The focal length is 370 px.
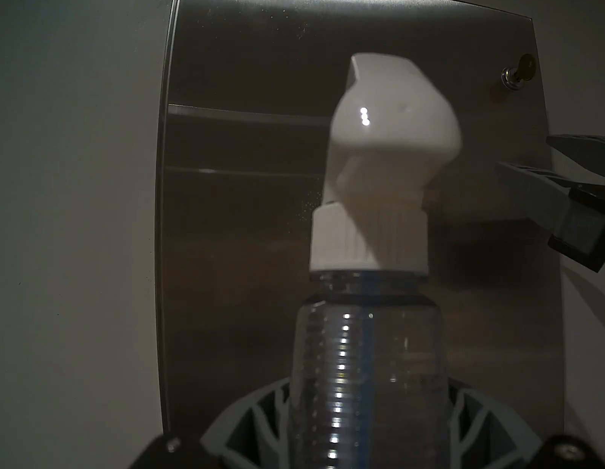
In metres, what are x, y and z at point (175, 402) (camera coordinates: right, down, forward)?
(-0.085, 0.107, 0.235)

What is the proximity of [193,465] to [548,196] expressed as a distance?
7.95 inches

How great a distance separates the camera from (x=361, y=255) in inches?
3.70

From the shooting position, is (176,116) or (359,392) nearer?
(359,392)

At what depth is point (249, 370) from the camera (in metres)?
0.24

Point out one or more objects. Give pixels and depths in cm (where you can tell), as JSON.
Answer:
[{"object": "steel dispenser", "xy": [236, 162], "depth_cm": 26.1}, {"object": "tall clear plastic cleaner bottle", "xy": [364, 372]}, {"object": "wall", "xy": [47, 215], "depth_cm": 29.8}, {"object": "key lock", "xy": [516, 76], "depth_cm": 27.9}]

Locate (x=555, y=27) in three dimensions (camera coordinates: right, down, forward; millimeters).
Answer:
(283, -249, 369)

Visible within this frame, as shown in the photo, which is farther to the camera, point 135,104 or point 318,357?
point 135,104

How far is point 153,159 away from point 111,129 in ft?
0.15

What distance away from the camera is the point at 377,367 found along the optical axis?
3.41 inches

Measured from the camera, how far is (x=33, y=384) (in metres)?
0.28

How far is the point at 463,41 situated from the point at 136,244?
310 millimetres

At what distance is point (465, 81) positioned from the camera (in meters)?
0.28

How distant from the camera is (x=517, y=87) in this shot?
285 millimetres

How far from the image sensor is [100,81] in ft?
1.04

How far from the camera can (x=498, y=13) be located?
0.972 feet

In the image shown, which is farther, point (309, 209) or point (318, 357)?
point (309, 209)

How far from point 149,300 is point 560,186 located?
0.29 meters
